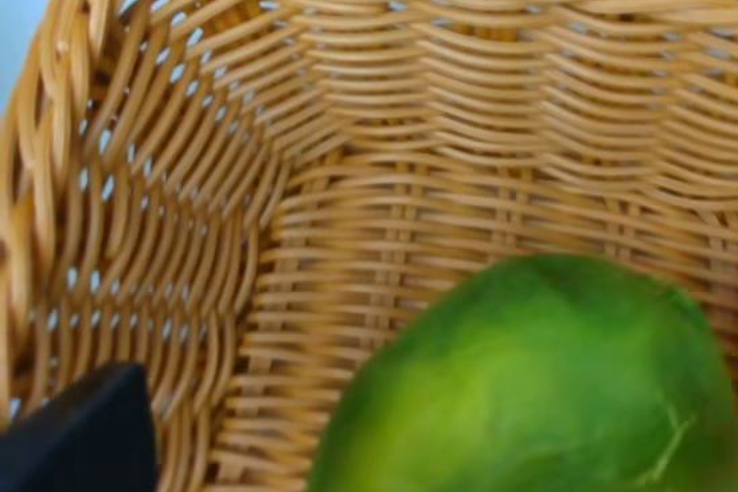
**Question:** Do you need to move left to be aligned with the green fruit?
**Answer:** No.

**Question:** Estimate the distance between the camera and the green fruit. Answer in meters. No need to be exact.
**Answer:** 0.12

